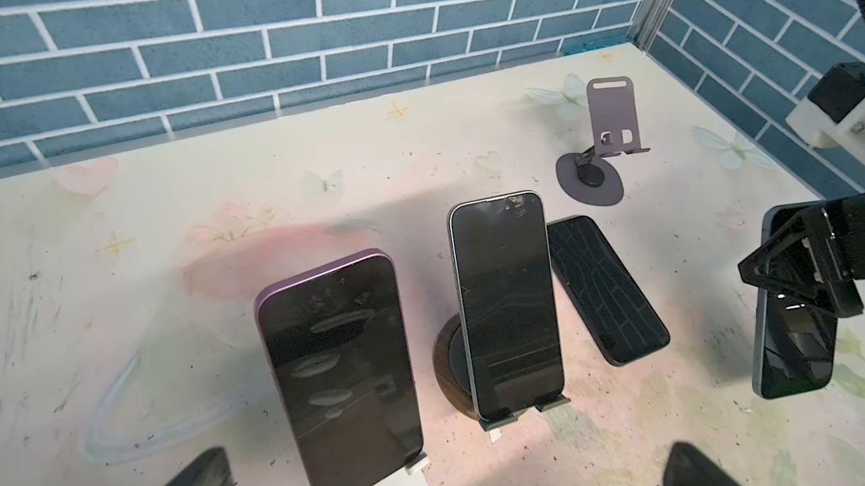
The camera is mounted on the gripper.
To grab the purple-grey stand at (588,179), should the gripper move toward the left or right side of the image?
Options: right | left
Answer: right
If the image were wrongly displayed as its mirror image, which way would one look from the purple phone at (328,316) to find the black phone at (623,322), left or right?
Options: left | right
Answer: left
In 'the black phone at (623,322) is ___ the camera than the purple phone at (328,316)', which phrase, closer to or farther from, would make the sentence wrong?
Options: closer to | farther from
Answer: closer to
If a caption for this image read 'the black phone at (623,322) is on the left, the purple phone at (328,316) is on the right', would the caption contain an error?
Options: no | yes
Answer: yes
